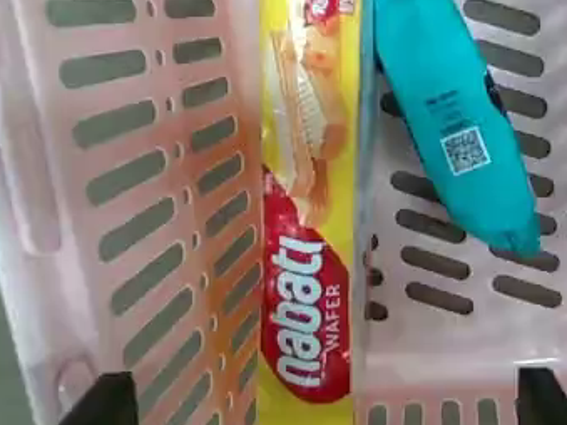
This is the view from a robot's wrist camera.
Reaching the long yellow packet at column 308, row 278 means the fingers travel 1 cm left, 1 cm up and 5 cm forward.
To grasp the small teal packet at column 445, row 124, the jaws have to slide right.
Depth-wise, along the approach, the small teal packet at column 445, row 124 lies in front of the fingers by 9 cm.
